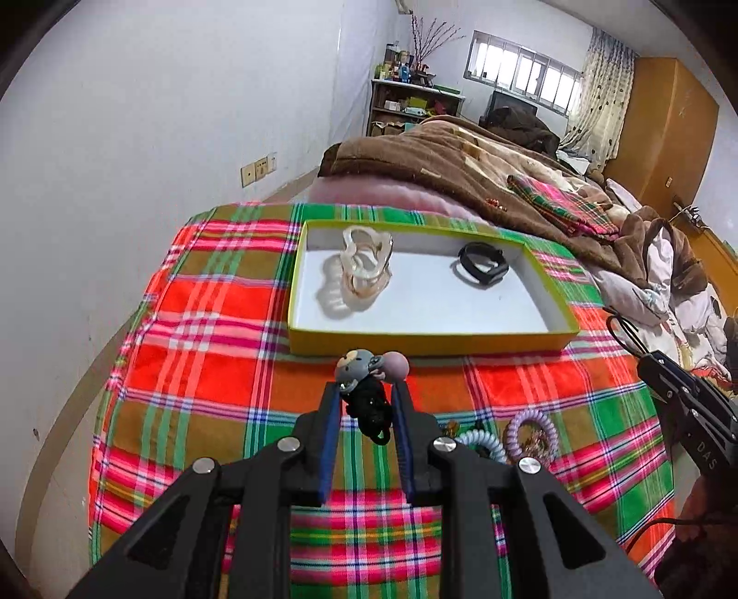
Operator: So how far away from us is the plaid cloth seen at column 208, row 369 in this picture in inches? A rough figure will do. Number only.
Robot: 7
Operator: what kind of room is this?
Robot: It looks like a bedroom, with a bed and rumpled bedding behind the work area.
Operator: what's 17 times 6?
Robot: 102
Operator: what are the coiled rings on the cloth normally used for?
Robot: They are normally used for tying back hair.
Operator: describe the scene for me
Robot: A two-jaw gripper is holding a black hair tie with a small grey and pink ornament over a plaid cloth. A shallow yellow-edged box with a white inside holds a pale clip and a black band, and a couple of coiled hair ties lie in front of it. Behind are a bed with a brown blanket, a shelf, a window and a wooden cabinet.
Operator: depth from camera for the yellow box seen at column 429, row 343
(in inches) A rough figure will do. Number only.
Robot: 8
